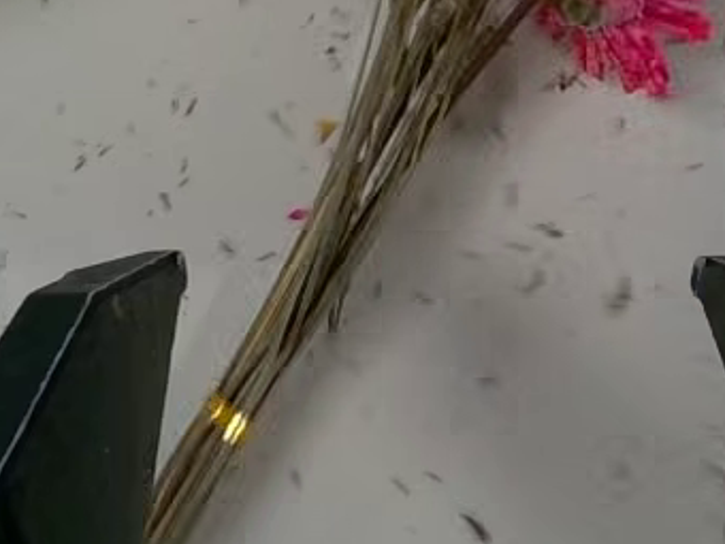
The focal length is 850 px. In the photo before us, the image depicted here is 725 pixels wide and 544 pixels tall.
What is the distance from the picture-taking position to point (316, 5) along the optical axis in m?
0.19

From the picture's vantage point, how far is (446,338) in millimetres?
173

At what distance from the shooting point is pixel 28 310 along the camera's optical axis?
0.07 meters

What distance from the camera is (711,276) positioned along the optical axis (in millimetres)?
104

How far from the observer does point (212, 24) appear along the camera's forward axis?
188 mm

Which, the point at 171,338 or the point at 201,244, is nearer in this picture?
the point at 171,338

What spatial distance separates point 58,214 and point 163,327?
95mm

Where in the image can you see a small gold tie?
(222, 419)

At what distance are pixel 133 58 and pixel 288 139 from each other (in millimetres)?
41

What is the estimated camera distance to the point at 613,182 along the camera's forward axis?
0.18m

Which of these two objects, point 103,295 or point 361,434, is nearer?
point 103,295

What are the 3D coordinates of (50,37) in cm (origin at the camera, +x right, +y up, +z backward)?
(-7.2, 5.4, -18.9)

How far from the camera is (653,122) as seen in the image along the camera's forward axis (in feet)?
0.58

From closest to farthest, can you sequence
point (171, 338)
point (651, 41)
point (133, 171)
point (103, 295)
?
1. point (103, 295)
2. point (171, 338)
3. point (651, 41)
4. point (133, 171)

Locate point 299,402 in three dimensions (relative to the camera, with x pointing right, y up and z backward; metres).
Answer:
(-0.013, -0.026, -0.174)

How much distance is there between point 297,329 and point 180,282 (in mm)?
53

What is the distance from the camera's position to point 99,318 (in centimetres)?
7.6

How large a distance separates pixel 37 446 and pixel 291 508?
0.374ft
